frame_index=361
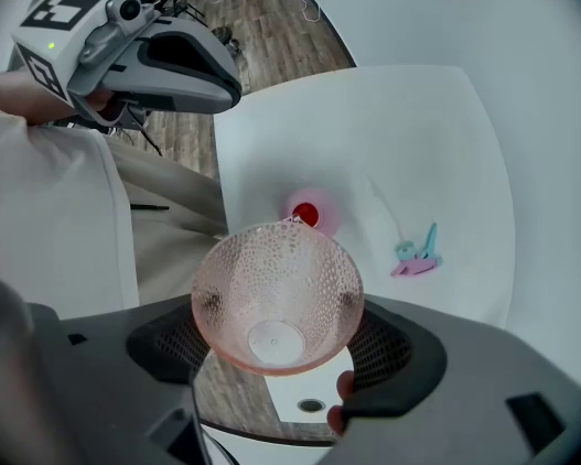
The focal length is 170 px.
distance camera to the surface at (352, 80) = 23.6 cm
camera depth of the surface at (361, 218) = 26.2 cm
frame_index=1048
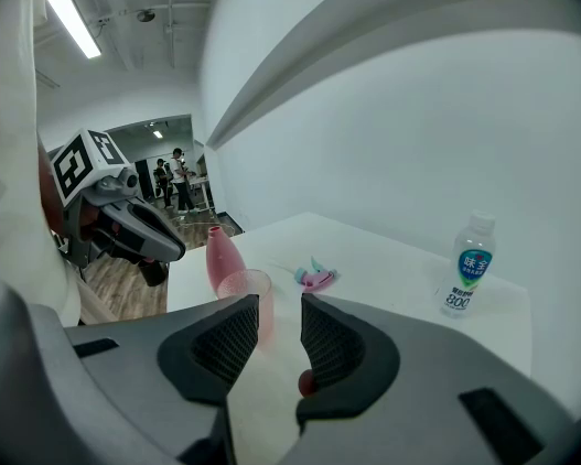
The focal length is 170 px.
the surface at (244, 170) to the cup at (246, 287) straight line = 165.1 cm
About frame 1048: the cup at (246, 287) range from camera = 24.2 cm
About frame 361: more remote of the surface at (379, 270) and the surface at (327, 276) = The surface at (379, 270)
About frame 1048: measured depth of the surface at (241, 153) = 157.7 cm
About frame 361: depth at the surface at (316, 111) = 25.6 cm
